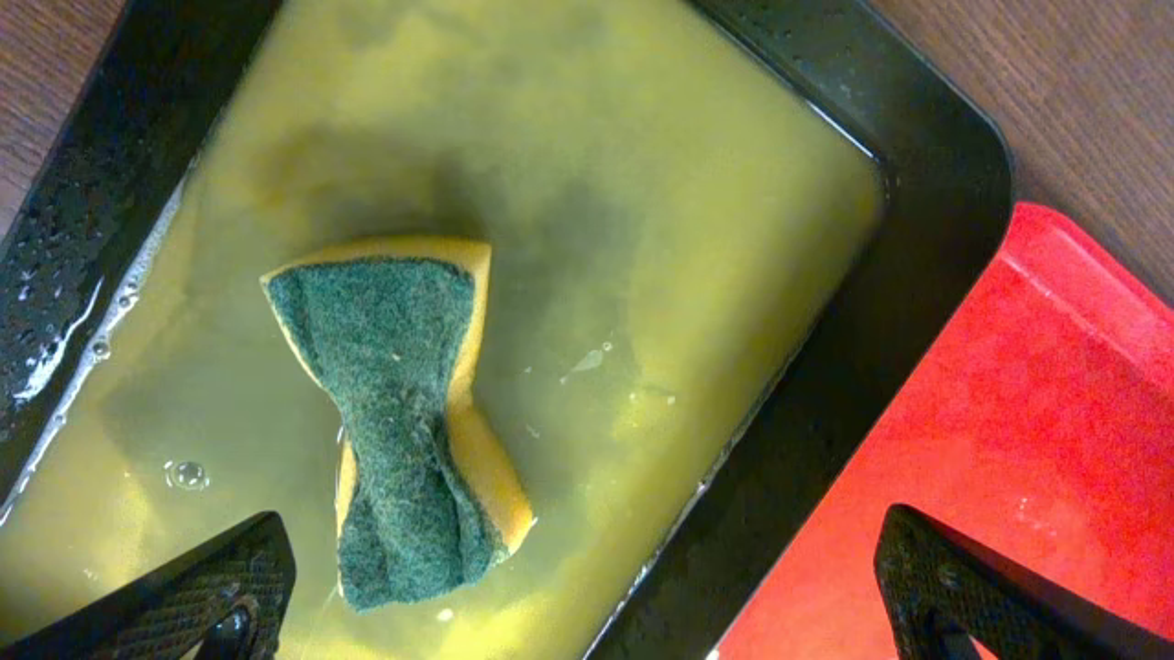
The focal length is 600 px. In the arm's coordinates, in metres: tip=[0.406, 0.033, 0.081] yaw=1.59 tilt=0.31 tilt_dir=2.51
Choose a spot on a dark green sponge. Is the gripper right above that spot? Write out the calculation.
Dark green sponge: at (373, 312)
Spot straight below the gripper: (531, 382)
Error right in the image ≈ -0.039 m
Error up in the image ≈ 0.028 m
Image right, in the arm's axes = (cos(yaw), sin(yaw)) = (cos(1.59), sin(1.59)) = (-0.019, 1.000)
Image up, in the arm's axes = (-sin(yaw), cos(yaw)) = (-1.000, -0.019)
Move = error right × image right + error up × image up = -0.039 × (-0.019, 1.000) + 0.028 × (-1.000, -0.019) = (-0.027, -0.040) m
Goal = tip + move = (0.406, 0.033) + (-0.027, -0.040) = (0.379, -0.007) m
Distance to move = √((-0.027)² + (-0.040)²) = 0.048 m
Lined up (within 0.02 m)? 0.048 ≥ 0.02, so no
